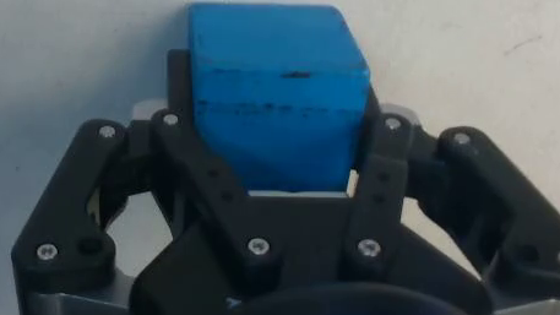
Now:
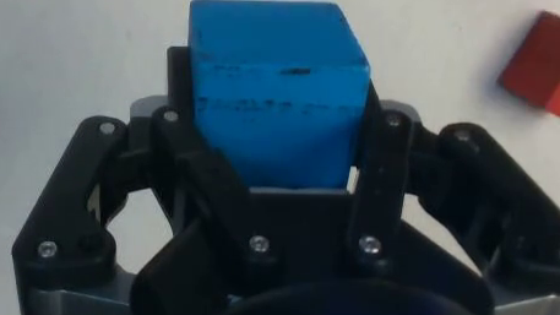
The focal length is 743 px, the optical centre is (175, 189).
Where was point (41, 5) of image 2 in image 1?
out of view
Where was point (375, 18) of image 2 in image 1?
out of view
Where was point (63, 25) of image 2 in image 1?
out of view
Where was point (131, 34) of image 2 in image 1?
out of view
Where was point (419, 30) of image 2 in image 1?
out of view
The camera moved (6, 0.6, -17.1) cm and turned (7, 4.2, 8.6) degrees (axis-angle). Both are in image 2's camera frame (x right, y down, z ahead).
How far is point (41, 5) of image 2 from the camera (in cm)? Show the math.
Match in image 1: out of view, so can't triangulate
Depth ~ 39.9 cm
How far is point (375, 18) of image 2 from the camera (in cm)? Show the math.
Match in image 1: out of view, so can't triangulate
Depth ~ 43.0 cm
